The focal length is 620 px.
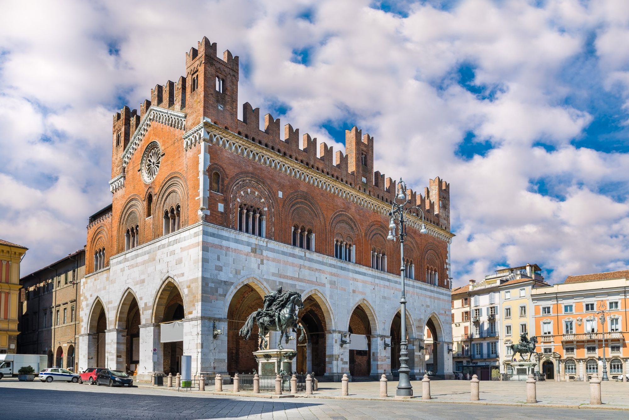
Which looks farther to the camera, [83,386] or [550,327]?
[550,327]

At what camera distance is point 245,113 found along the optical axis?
1363 inches

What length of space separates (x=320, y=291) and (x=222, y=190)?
9261 mm

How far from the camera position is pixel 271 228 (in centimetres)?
3459

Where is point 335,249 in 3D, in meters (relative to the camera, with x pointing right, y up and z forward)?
(1.32, -2.56, 39.41)

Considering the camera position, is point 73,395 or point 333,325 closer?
point 73,395

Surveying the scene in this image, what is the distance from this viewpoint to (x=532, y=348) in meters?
46.0

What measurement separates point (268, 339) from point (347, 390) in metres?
5.69

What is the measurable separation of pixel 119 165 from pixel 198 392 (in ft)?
63.6

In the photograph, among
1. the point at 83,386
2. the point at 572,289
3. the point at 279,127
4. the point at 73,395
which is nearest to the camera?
the point at 73,395

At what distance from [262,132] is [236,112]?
6.97 feet

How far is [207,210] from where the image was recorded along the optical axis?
3078cm

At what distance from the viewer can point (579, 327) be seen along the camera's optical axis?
2341 inches

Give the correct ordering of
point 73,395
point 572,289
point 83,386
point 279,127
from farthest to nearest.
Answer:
point 572,289
point 279,127
point 83,386
point 73,395

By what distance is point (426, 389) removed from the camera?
21.2 metres

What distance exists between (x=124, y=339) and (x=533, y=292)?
142ft

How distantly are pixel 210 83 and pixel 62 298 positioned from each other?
27135 millimetres

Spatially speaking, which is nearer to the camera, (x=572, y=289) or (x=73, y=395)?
(x=73, y=395)

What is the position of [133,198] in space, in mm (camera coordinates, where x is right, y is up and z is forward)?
(-11022, 707, 37406)

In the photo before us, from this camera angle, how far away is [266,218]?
34.4 meters

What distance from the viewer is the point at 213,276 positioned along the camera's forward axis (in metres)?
30.3

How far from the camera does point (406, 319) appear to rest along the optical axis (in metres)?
45.0

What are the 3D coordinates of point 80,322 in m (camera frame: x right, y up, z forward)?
(-15.57, -7.53, 41.03)
